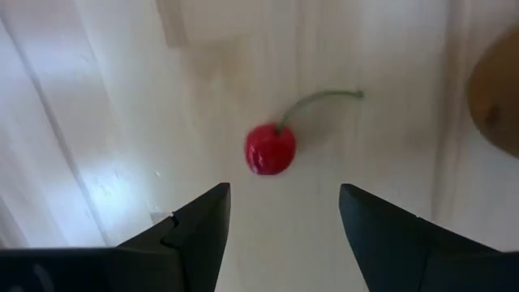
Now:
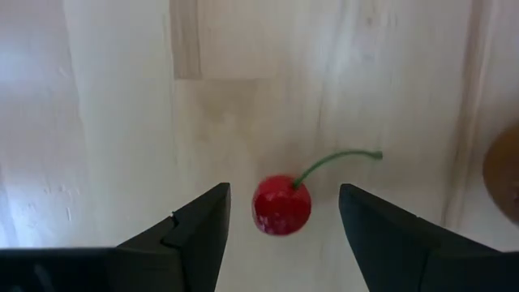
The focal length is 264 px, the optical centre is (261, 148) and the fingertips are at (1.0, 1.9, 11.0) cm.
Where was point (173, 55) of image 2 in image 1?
[163, 26]
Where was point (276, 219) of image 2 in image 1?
[264, 162]
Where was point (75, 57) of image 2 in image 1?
[92, 42]
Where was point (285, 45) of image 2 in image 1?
out of view
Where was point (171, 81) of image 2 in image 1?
[166, 50]
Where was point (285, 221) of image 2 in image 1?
[273, 162]
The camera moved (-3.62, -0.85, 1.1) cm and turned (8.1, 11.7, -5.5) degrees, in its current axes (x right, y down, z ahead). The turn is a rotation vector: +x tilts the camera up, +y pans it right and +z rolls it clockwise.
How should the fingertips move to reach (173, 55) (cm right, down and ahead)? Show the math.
Same point in image 1: (163, 26)
Lens distortion: small
With the camera's turn undone = (163, 26) rotated by (-8.1, -11.7, 5.5) degrees = (115, 48)
Parallax in x = 115 - 173 = -58 px
Pixels from centre = 115 - 261 = -146 px
Depth = (focal length · move right - pixels from centre · move ahead) / parallax = (264 · (-3.62) - (-146) · 1.1) / (-58) = (-955.68 - (-160.6)) / (-58) = -795.08 / (-58) = 13.7 cm
Right of the camera = (x - centre x) · depth / focal length = (173 - 261) · 13.7 / 264 = -4.6 cm
Down from the camera = (y - centre y) · depth / focal length = (55 - 148) · 13.7 / 264 = -4.8 cm
Offset = (right, down, depth) - fingertips = (-4.6, -4.8, 13.7) - (1.0, 1.9, 11.0) = (-5.6, -6.7, 2.7) cm
Would closing now pinch that exact spot? no
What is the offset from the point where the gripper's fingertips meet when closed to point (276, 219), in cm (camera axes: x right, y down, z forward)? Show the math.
Same point in image 1: (264, 162)
Lens distortion: small
With the camera's turn undone = (264, 162) rotated by (-8.1, -11.7, 5.5) degrees = (206, 198)
Parallax in x = 206 - 276 = -70 px
Pixels from centre = 206 - 261 = -55 px
Depth = (focal length · move right - pixels from centre · move ahead) / parallax = (264 · (-3.62) - (-55) · 1.1) / (-70) = (-955.68 - (-60.5)) / (-70) = -895.18 / (-70) = 12.8 cm
Right of the camera = (x - centre x) · depth / focal length = (276 - 261) · 12.8 / 264 = 0.7 cm
Down from the camera = (y - centre y) · depth / focal length = (219 - 148) · 12.8 / 264 = 3.4 cm
Offset = (right, down, depth) - fingertips = (0.7, 3.4, 12.8) - (1.0, 1.9, 11.0) = (-0.3, 1.5, 1.8) cm
Would closing now pinch that exact spot? no
